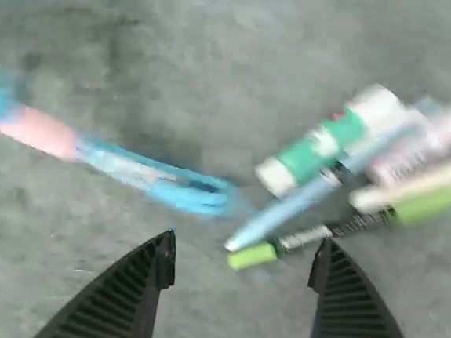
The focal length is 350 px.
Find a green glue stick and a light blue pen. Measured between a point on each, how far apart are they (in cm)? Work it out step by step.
Green glue stick: pixel (368, 115), depth: about 19.2 cm
Light blue pen: pixel (308, 195), depth: about 19.5 cm
Difference in the image plane: about 5.4 cm
Depth difference = 19.5 - 19.2 = 0.3 cm
Distance = sqrt(difference in the image plane^2 + depth difference^2) = sqrt(5.4^2 + 0.3^2) = 5.4 cm
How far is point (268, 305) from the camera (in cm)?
21.5
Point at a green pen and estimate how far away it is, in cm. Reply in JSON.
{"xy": [416, 209], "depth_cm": 20.2}
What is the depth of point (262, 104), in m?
0.199
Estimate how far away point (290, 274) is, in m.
0.213
